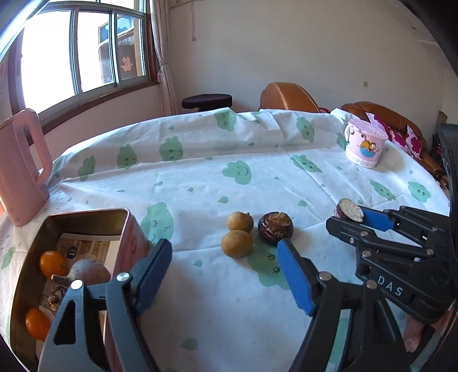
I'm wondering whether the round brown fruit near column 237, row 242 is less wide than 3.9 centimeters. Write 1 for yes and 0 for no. 1
